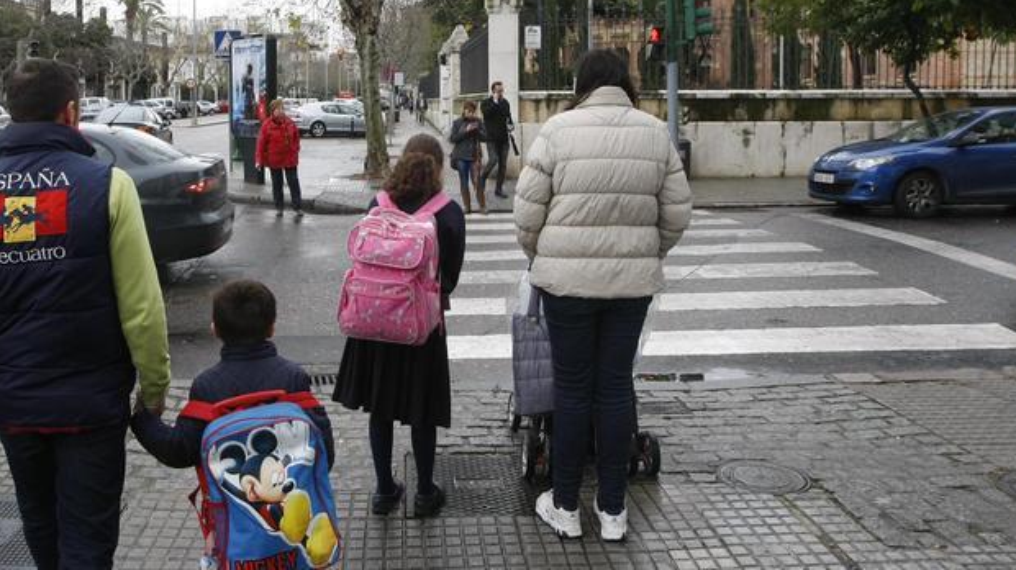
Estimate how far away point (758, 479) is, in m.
4.207
